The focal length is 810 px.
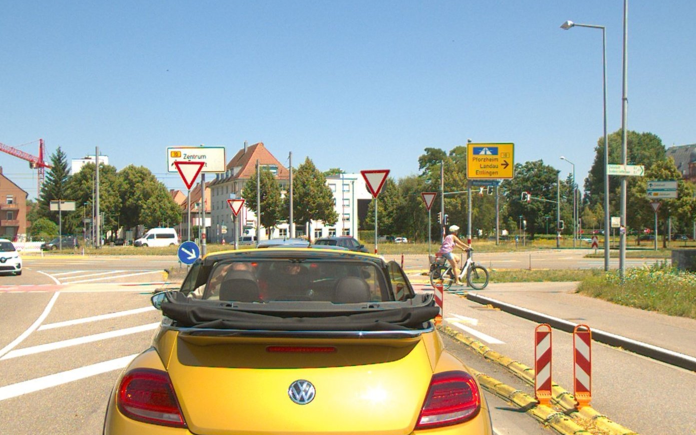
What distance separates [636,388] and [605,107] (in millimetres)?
26648

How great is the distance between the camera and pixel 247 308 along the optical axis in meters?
3.80

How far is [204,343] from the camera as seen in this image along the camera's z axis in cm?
346

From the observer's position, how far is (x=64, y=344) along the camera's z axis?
1161 centimetres

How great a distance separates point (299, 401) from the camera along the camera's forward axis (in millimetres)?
3243

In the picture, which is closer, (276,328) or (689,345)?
(276,328)

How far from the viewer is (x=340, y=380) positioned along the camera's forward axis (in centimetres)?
335

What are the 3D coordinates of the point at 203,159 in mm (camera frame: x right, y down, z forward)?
(-4538, -1738, 25260)

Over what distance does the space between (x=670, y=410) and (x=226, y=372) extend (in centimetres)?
554

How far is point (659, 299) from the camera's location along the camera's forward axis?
1632 cm

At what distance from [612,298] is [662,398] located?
35.7 feet

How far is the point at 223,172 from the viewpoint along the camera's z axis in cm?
2539

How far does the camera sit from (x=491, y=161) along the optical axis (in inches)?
1027

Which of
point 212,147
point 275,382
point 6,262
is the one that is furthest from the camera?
point 6,262

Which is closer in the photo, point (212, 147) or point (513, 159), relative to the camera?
point (212, 147)

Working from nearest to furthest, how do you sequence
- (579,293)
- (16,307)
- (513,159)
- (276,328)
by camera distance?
(276,328) < (16,307) < (579,293) < (513,159)

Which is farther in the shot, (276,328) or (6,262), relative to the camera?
(6,262)

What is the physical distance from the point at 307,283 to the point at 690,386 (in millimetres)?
5974

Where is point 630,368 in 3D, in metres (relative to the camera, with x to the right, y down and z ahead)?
(3.45, 1.76, 10.05)

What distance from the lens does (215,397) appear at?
3236mm

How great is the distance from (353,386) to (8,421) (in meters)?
4.50

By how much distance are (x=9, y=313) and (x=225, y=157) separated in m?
9.68

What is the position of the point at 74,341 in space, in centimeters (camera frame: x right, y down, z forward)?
(-413, 178, 1197)
